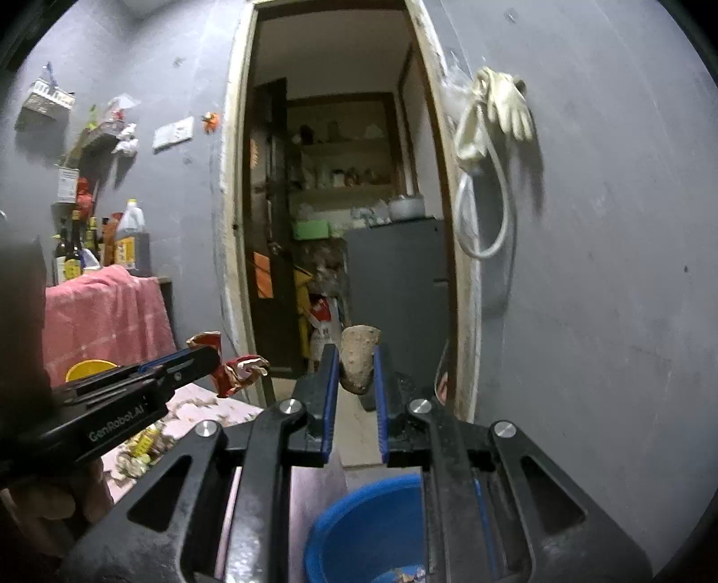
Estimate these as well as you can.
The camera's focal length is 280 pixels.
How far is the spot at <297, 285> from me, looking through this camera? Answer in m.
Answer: Its depth is about 1.684 meters.
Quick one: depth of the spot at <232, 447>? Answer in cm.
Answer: It's about 6.3 centimeters away.
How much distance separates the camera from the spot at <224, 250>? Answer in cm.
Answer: Close to 76.3 centimeters.
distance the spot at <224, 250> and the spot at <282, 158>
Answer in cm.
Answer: That's roughly 103.3 centimeters.
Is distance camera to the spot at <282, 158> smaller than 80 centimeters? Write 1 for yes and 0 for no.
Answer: 0
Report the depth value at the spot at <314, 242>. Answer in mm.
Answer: Around 1916 millimeters.
